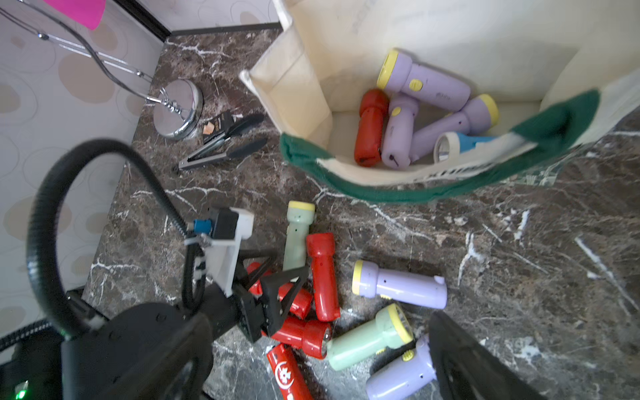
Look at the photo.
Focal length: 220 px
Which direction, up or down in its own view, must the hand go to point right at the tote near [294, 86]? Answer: up
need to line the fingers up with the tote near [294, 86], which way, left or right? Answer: left
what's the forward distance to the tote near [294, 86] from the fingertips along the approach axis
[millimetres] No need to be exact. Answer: about 194 mm
